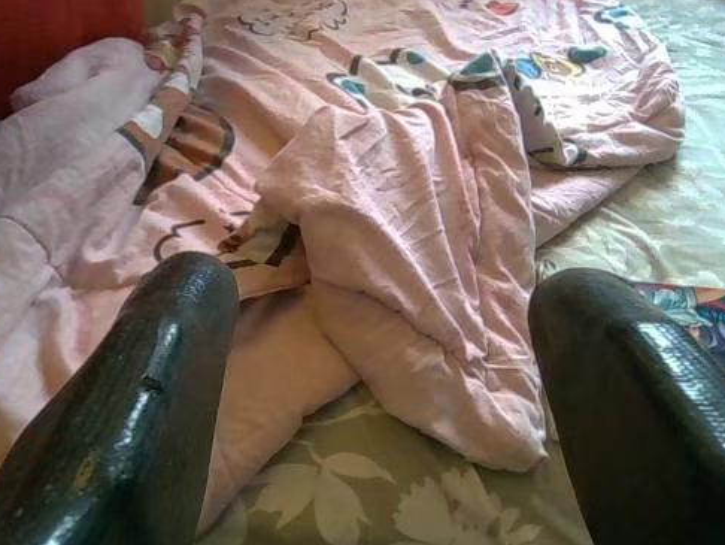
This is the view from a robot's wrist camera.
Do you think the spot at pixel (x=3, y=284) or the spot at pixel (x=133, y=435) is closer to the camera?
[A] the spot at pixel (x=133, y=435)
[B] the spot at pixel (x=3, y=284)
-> A
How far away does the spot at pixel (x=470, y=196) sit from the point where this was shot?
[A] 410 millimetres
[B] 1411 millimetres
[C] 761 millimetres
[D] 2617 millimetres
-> A
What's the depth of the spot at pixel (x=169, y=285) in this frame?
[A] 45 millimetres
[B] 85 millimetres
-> B
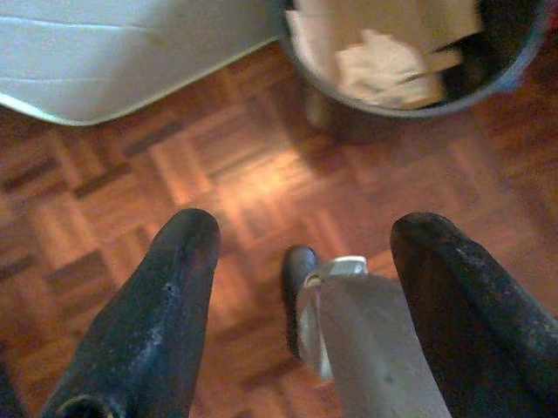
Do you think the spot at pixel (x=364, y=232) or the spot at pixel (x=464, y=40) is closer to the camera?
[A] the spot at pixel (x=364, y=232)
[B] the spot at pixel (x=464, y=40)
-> B
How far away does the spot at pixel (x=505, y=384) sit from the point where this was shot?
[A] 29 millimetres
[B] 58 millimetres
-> B
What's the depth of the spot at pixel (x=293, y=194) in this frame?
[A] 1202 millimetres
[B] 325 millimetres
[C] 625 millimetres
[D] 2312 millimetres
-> C
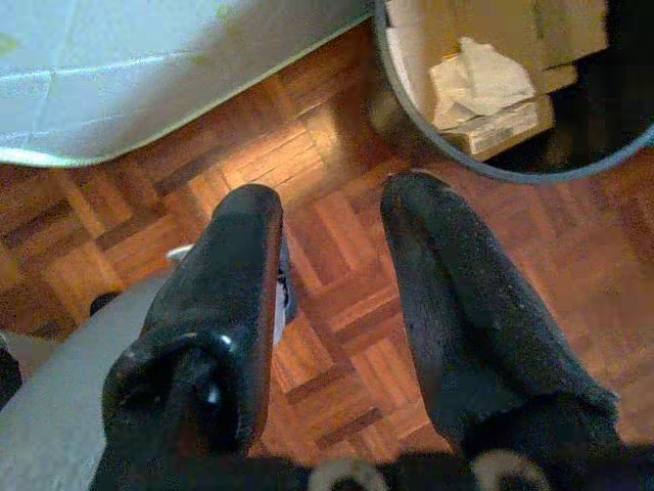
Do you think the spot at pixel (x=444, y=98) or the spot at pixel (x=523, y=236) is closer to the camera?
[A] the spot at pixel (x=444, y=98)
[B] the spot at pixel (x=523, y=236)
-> A
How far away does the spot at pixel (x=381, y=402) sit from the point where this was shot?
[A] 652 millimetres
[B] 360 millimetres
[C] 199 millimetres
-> A
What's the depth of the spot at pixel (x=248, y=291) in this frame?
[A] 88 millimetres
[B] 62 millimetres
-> B
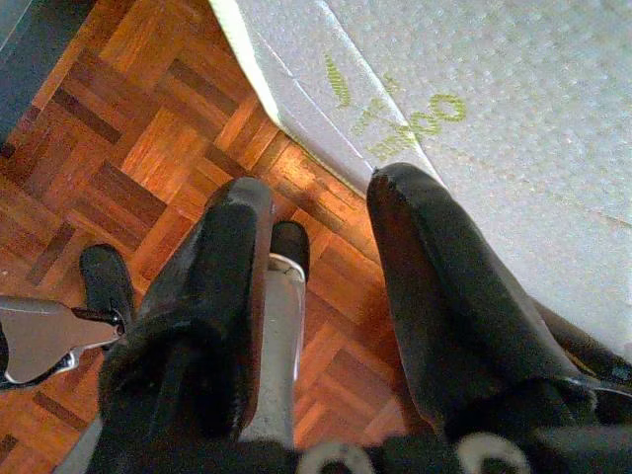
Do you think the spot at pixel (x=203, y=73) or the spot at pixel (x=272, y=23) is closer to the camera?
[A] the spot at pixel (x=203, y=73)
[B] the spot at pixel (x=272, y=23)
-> B
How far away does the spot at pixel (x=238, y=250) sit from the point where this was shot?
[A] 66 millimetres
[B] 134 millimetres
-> A
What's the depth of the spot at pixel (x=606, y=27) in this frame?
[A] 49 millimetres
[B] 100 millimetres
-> B
